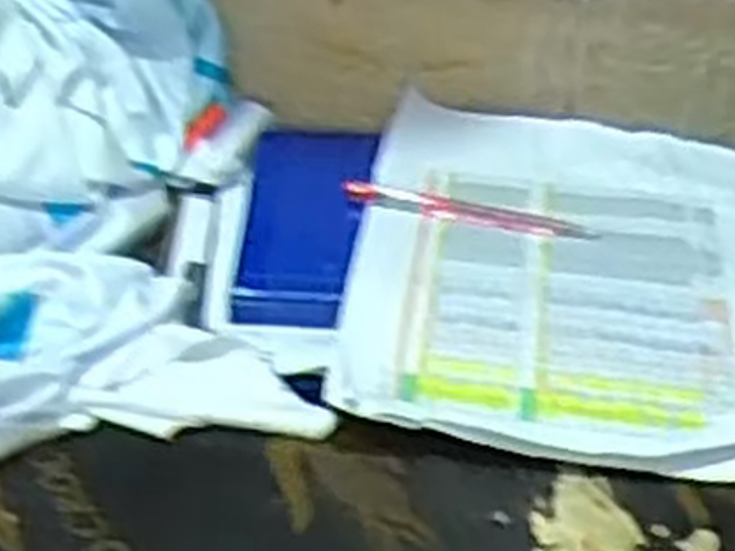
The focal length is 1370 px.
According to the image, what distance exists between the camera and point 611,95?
0.821 meters

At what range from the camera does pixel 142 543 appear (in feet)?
1.822

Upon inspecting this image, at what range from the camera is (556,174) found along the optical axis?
769 millimetres

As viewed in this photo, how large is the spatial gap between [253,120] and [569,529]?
326mm

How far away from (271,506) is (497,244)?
203mm

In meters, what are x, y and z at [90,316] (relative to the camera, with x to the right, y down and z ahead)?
(-0.125, 0.018, 0.634)

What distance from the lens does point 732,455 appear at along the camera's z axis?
60.0 cm

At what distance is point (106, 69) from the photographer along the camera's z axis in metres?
0.753

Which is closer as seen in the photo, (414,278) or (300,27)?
(414,278)

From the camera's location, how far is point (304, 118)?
0.830 metres

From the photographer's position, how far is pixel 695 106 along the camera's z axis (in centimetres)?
82.3

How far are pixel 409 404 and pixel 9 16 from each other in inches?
12.07

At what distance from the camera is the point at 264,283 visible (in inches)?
26.44

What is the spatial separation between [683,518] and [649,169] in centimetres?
26.0

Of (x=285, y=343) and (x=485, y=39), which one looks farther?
(x=485, y=39)

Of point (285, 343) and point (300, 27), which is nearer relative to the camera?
point (285, 343)

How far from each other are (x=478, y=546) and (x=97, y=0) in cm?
37.8

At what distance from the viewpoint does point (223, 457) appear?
0.605 meters

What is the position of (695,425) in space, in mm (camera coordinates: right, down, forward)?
(148, 67, 611)

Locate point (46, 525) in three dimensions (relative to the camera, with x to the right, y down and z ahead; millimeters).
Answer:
(-127, 99, 560)

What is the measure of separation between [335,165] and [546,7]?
0.503 ft
